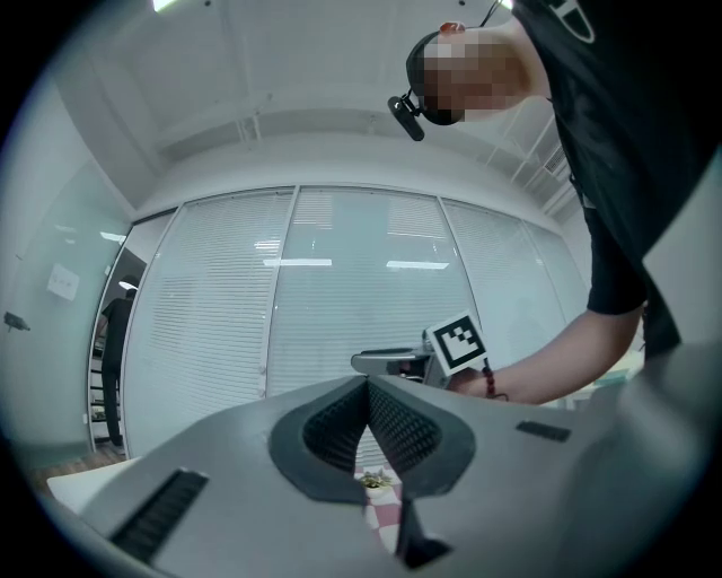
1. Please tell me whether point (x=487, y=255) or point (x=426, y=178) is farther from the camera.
point (x=426, y=178)
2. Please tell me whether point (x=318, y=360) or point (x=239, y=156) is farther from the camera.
point (x=239, y=156)
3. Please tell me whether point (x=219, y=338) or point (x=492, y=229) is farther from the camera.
point (x=492, y=229)
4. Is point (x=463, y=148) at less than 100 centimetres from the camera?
no
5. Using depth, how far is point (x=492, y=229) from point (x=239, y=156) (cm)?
roughly 249.2 centimetres
